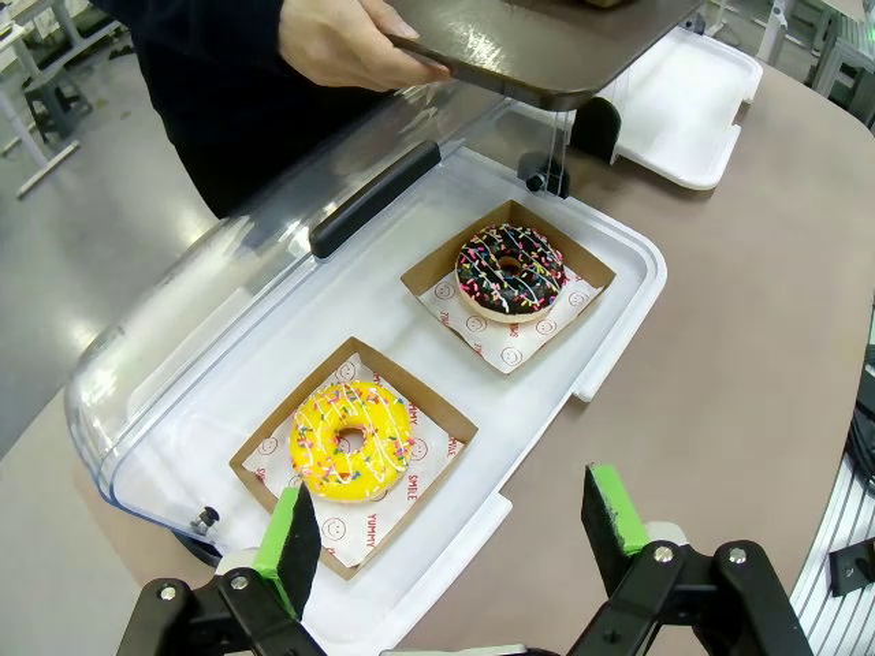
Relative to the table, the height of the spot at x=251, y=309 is 187mm.
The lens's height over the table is 374mm.
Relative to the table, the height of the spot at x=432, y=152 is 198mm.
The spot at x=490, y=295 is 40mm above the table.
